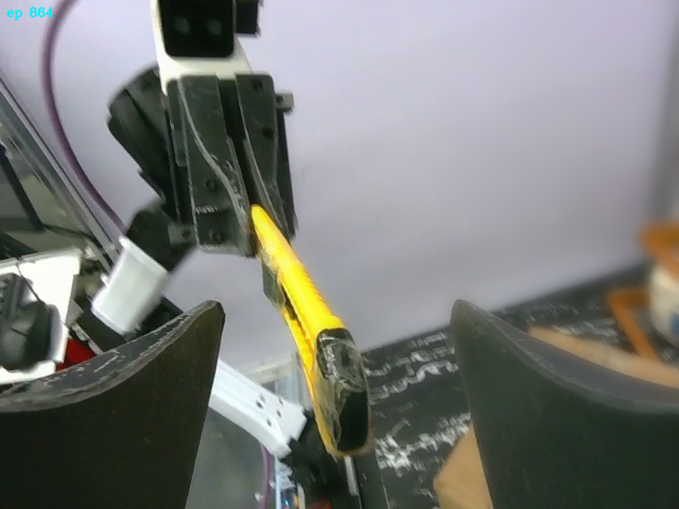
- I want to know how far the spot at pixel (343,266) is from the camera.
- Estimated at 0.815 metres.
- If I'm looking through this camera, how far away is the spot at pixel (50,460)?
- It's 0.061 metres away.
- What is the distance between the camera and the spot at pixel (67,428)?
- I'd estimate 0.065 metres.
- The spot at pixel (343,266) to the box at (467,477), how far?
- ~0.462 metres
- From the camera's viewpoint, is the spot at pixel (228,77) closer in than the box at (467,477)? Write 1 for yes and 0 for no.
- 1
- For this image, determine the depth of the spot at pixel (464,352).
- I'd say 0.136 metres.
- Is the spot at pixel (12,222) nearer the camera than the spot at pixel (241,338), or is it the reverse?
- It's the spot at pixel (12,222).
